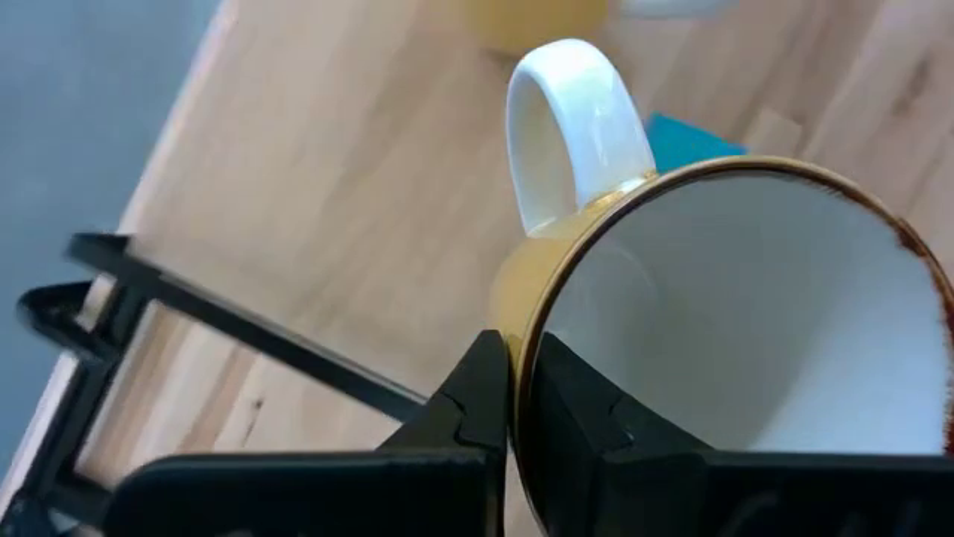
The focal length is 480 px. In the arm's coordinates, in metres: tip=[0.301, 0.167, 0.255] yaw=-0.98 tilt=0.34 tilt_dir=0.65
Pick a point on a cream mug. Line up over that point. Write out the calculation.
Cream mug: at (734, 282)
Where the gripper would land: (509, 310)
Gap right in the picture: about 0.054 m
Gap up in the picture: about 0.016 m
Picture right, in the arm's axes = (cos(yaw), sin(yaw)) = (cos(-0.98), sin(-0.98)) = (0.557, -0.830)
Picture up, in the arm's axes = (-sin(yaw), cos(yaw)) = (0.830, 0.557)
Move = gap right * picture right + gap up * picture up = 0.054 * (0.557, -0.830) + 0.016 * (0.830, 0.557) = (0.043, -0.036) m
New position = tip + move = (0.301, 0.167) + (0.043, -0.036) = (0.344, 0.131) m
Length of the move = sqrt(0.043^2 + (-0.036)^2) = 0.056 m
Already lined up (within 0.02 m)? 0.056 >= 0.02, so no
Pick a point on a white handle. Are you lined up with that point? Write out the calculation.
White handle: at (571, 109)
Where the gripper would land: (509, 310)
Gap right in the picture: about 0.010 m
Gap up in the picture: about 0.053 m
Picture right, in the arm's axes = (cos(yaw), sin(yaw)) = (cos(-0.98), sin(-0.98)) = (0.557, -0.830)
Picture up, in the arm's axes = (-sin(yaw), cos(yaw)) = (0.830, 0.557)
Move = gap right * picture right + gap up * picture up = 0.010 * (0.557, -0.830) + 0.053 * (0.830, 0.557) = (0.050, 0.021) m
New position = tip + move = (0.301, 0.167) + (0.050, 0.021) = (0.351, 0.188) m
Length of the move = sqrt(0.050^2 + 0.021^2) = 0.054 m
Lined up (within 0.02 m)? 0.054 >= 0.02, so no
